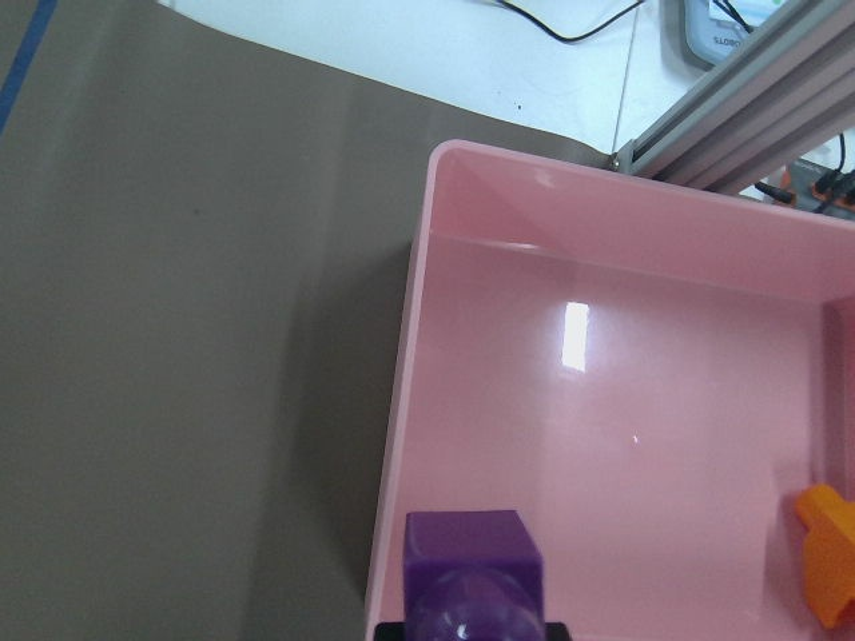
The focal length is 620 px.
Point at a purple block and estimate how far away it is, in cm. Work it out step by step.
Position in the image: (473, 564)
Edges: (404, 575), (541, 575)
Apparent span = 541 − 404 = 137 px
Real span ≈ 3.4 cm
Distance from the camera = focal length × real span ÷ apparent span = 620 × 3.4 ÷ 137 = 15.4 cm
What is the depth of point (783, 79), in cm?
28.3
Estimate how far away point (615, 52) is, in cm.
56.7
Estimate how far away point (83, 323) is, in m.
0.343
